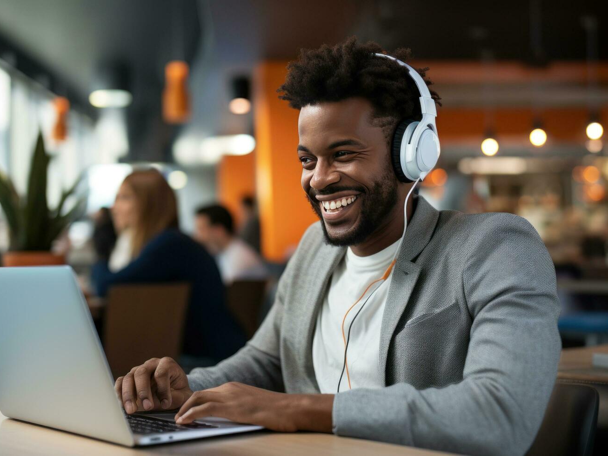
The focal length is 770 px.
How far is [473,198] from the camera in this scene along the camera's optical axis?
25.7 ft

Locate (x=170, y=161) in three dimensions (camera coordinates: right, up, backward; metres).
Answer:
(-3.37, 1.69, -19.57)

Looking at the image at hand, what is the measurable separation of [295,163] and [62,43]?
2773mm

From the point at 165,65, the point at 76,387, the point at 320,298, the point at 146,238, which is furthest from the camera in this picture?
the point at 165,65

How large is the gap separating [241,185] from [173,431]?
48.8ft

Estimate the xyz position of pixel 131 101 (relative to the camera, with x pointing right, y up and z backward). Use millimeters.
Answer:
(-2572, 1895, -11540)

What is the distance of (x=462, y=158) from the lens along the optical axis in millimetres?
11160

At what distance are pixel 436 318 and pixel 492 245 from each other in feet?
0.47

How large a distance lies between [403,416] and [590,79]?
9365 millimetres

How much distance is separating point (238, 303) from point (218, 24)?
3.57 m

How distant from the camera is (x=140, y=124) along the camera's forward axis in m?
13.7

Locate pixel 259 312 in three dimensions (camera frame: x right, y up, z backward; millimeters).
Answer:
(-225, -432, -3919)

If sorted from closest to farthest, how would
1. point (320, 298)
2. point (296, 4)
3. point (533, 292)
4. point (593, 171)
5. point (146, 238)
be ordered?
point (533, 292) < point (320, 298) < point (146, 238) < point (296, 4) < point (593, 171)

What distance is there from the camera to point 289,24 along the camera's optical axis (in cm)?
660

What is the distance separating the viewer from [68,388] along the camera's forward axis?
0.92 metres

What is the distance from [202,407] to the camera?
976mm

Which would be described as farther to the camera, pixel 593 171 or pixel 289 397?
pixel 593 171

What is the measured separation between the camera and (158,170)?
3.28 metres

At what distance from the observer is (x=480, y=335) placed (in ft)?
3.52

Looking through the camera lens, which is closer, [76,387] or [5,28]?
[76,387]

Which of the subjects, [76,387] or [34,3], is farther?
[34,3]

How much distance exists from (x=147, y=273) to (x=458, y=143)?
827cm

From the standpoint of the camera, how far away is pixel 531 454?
1160 mm
